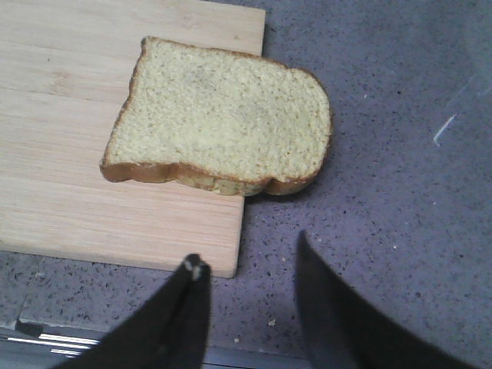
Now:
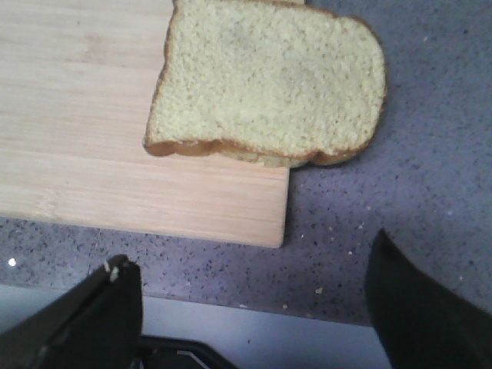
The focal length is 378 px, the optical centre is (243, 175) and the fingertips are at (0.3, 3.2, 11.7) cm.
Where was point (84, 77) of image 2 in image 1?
[47, 107]
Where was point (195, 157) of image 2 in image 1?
[152, 183]
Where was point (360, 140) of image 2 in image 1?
[310, 170]
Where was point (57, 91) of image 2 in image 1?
[17, 118]
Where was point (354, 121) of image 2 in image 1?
[304, 153]
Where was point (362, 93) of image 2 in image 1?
[310, 131]
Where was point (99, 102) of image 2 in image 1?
[59, 129]
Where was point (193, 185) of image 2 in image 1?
[147, 210]
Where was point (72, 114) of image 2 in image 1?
[30, 140]
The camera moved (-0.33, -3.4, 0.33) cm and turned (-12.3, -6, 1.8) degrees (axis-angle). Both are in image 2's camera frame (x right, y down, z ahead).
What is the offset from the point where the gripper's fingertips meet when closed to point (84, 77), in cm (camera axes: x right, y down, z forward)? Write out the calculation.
Same point in image 1: (47, 107)
Lens distortion: small
Corrected for the turn = (47, 107) rotated by (12.3, 6, -1.8) degrees = (81, 30)
Disparity in y = 30 - 77 = -47 px
Pixels from centre = 30 - 175 = -145 px
Depth = (focal length × move down - pixels from centre × move ahead) / disparity = (378 × (-3.4) - (-145) × 0.33) / (-47) = (-1285.2 - (-47.85)) / (-47) = -1237.35 / (-47) = 26.3 cm
Right of the camera = (x - centre x) × depth / focal length = (84 - 243) × 26.3 / 378 = -11.1 cm
Down from the camera = (y - centre y) × depth / focal length = (77 - 175) × 26.3 / 378 = -6.8 cm
Offset = (right, down, depth) - fingertips = (-11.1, -6.8, 26.3) - (0.3, 3.2, 11.7) = (-11.4, -10.0, 14.6) cm
Is that point where the fingertips would close? no
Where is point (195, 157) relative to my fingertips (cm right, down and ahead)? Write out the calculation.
Same point in image 1: (152, 183)
Lens distortion: small
Corrected for the turn = (152, 183) rotated by (12.3, 6, -1.8) degrees = (191, 104)
Disparity in y = 104 - 157 = -53 px
Pixels from centre = 104 - 175 = -71 px
Depth = (focal length × move down - pixels from centre × move ahead) / disparity = (378 × (-3.4) - (-71) × 0.33) / (-53) = (-1285.2 - (-23.43)) / (-53) = -1261.77 / (-53) = 23.8 cm
Right of the camera = (x - centre x) × depth / focal length = (195 - 243) × 23.8 / 378 = -3.0 cm
Down from the camera = (y - centre y) × depth / focal length = (157 - 175) × 23.8 / 378 = -1.1 cm
Offset = (right, down, depth) - fingertips = (-3.0, -1.1, 23.8) - (0.3, 3.2, 11.7) = (-3.3, -4.3, 12.1) cm
Is that point where the fingertips would close? no
